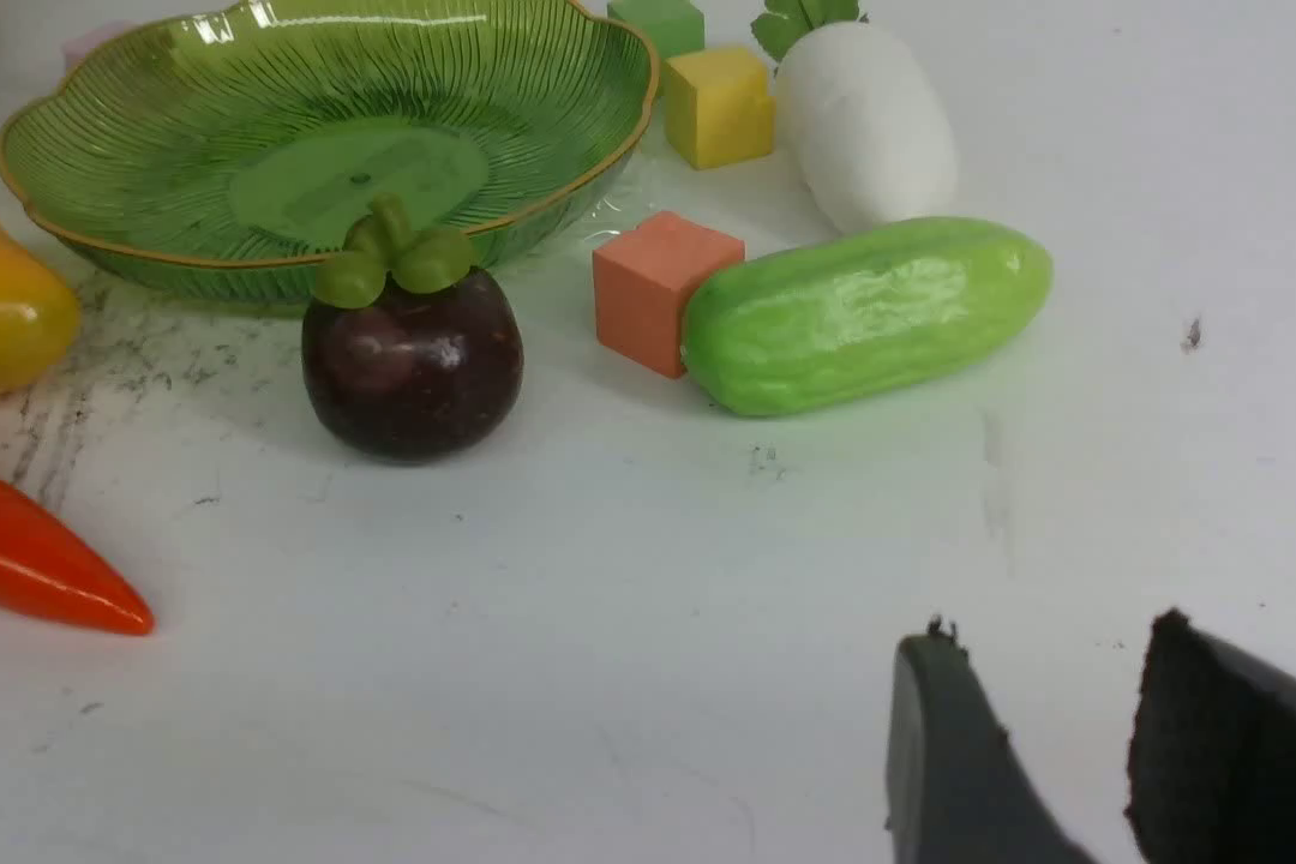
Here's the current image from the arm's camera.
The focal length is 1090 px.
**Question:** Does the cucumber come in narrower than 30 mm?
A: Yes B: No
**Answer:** B

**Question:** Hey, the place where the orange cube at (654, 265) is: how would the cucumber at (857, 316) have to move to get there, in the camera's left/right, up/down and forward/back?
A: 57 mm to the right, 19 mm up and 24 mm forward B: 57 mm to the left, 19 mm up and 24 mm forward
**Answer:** B

